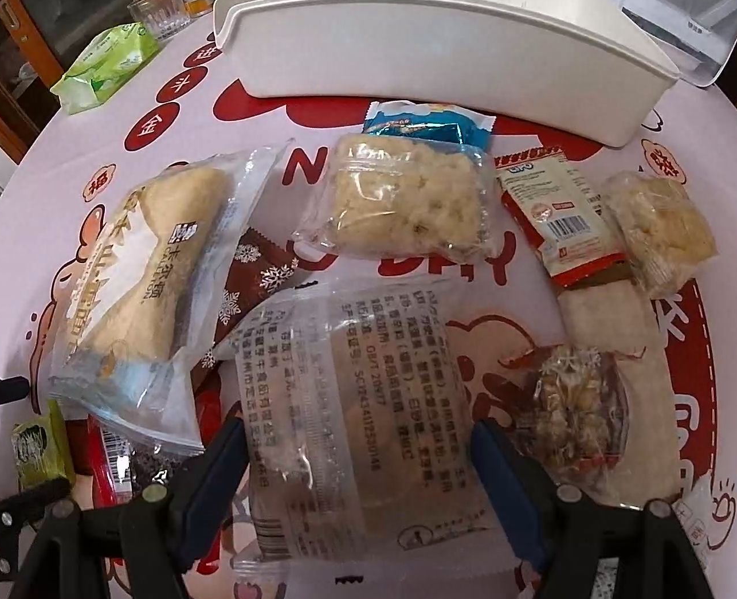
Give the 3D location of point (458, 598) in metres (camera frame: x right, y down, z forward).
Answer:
(0.039, 0.124, 0.104)

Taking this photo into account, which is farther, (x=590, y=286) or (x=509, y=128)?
(x=509, y=128)

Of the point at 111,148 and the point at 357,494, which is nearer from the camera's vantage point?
the point at 357,494

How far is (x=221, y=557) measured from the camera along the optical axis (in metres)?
0.11

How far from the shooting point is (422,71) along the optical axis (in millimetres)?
187

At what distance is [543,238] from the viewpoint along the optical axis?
0.15 m

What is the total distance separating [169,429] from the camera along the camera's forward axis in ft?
0.38

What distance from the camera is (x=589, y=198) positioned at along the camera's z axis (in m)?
0.16

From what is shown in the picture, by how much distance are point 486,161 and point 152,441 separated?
0.658 feet

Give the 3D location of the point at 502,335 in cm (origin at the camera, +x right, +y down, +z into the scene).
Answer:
(6.0, 1.6, 15.0)

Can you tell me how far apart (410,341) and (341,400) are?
0.03 m

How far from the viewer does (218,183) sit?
156 mm

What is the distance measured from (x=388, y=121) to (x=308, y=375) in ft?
0.49

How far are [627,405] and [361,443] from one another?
0.329 feet

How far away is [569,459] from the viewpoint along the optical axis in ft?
0.33

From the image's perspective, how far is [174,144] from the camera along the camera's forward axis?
0.721 feet

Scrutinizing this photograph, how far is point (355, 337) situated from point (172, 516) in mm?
75

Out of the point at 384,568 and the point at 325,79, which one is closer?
the point at 384,568

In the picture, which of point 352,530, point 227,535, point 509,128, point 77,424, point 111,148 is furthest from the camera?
point 111,148

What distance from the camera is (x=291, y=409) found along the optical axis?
10.2 cm

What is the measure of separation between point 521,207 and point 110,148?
33.2cm

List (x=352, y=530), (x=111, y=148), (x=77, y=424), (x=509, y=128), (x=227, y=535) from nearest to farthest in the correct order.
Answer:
(x=352, y=530) → (x=227, y=535) → (x=77, y=424) → (x=509, y=128) → (x=111, y=148)

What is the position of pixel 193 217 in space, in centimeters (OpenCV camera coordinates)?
(-8.0, -3.9, 14.5)
